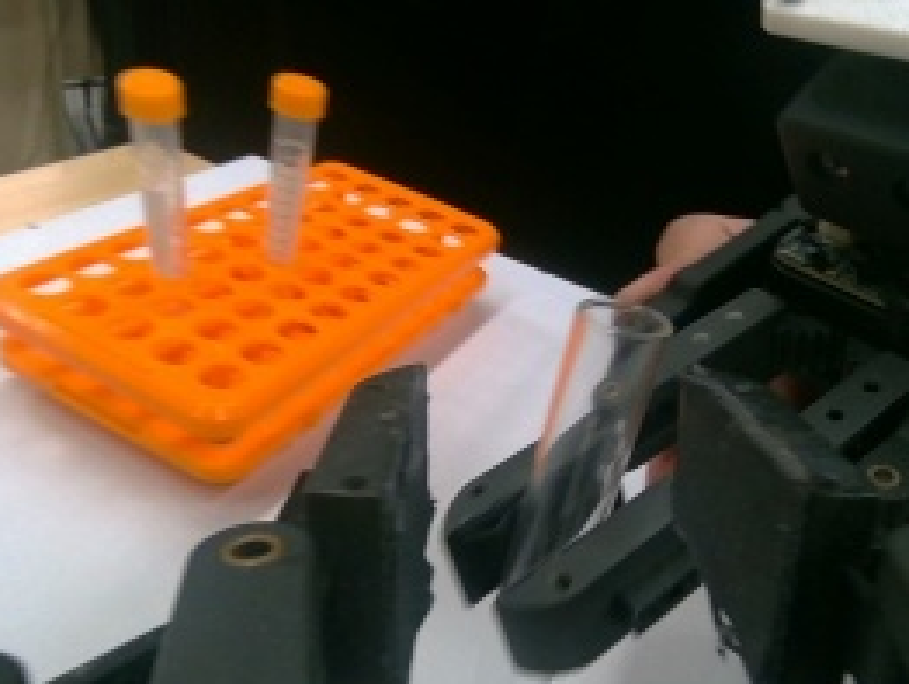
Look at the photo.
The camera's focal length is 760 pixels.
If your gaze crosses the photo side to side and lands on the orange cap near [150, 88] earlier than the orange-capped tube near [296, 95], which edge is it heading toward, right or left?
Right
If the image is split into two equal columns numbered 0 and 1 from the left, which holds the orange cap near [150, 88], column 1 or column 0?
Column 0
